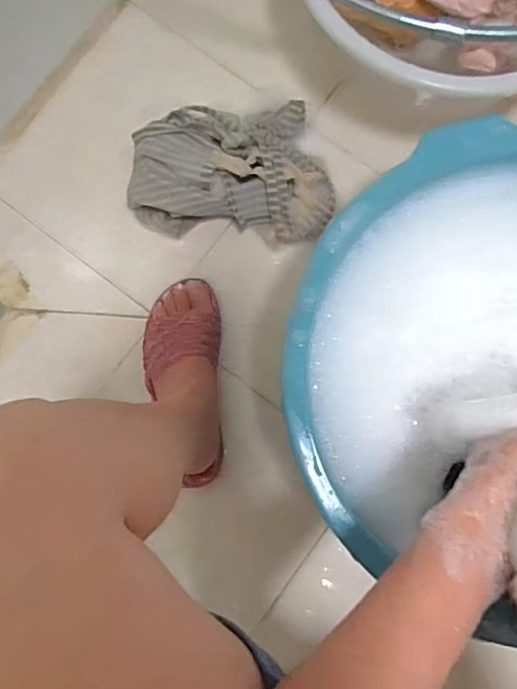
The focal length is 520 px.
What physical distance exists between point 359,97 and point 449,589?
55.4 centimetres

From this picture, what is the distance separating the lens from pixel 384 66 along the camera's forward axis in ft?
1.660

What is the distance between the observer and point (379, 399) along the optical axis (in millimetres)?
434

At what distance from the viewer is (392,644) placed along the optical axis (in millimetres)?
267

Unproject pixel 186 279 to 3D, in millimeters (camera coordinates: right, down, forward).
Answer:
(-84, -75, 608)

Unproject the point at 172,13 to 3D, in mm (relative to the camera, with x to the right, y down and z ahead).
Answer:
(-106, -412, 652)

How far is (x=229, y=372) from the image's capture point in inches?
23.85

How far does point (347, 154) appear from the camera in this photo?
24.32 inches

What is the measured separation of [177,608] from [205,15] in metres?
0.670

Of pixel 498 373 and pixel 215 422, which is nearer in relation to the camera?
pixel 498 373

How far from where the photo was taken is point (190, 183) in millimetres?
549

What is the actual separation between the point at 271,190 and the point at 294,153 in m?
0.073

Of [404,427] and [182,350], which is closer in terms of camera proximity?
[404,427]

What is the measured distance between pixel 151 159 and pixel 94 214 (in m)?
0.105

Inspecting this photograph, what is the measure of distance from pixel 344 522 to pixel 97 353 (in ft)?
1.139

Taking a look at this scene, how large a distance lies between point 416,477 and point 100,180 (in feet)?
1.544

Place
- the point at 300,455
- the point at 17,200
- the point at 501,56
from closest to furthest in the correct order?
the point at 300,455 → the point at 501,56 → the point at 17,200

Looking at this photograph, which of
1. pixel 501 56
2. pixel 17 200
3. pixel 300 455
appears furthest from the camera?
pixel 17 200

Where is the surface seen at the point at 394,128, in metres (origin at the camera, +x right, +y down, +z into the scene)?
(0.164, -0.262, 0.633)

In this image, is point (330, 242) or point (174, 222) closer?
point (330, 242)

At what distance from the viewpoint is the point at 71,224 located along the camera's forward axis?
619 millimetres

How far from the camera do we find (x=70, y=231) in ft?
2.033

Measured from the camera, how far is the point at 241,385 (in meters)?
0.604
